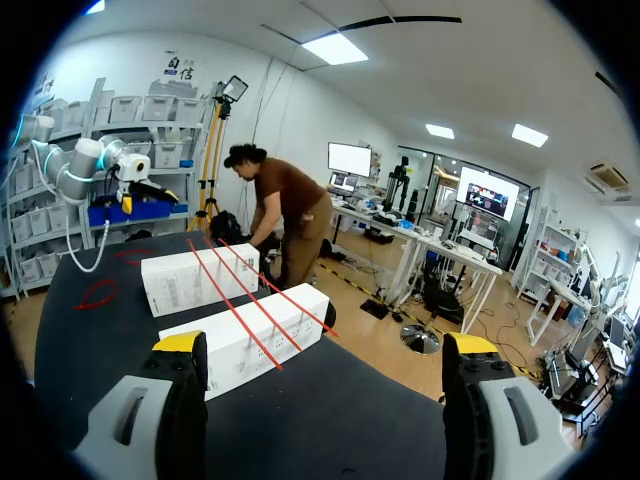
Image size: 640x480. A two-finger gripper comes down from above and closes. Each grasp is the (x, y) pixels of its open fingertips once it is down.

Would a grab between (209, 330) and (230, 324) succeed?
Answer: No

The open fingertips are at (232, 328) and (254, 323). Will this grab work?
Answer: Yes

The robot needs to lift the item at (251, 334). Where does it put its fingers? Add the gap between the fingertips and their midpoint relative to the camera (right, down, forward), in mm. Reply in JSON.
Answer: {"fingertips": [[232, 326], [251, 319]], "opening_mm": 30, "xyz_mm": [-113, 106, 258]}

